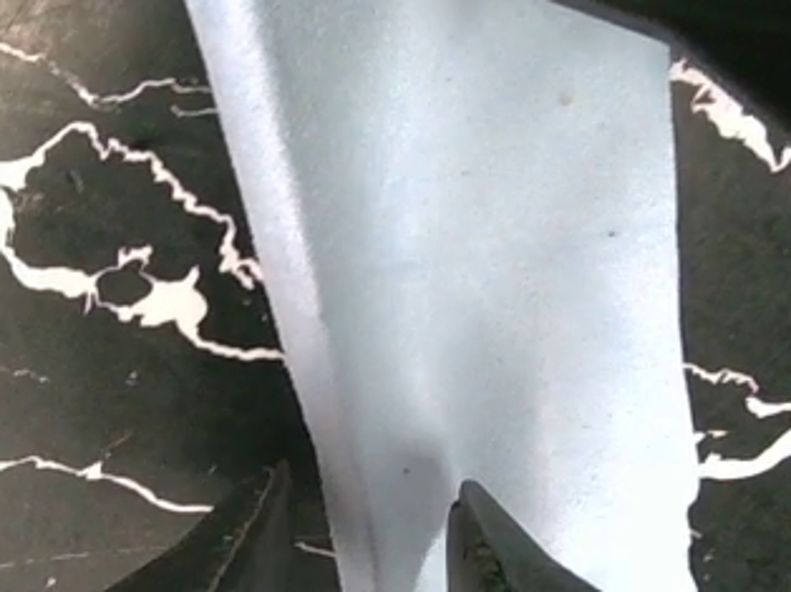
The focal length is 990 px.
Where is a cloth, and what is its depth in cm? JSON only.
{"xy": [469, 258], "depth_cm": 14.3}
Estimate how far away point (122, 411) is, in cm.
14.5
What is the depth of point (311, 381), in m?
0.14
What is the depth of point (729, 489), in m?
0.17
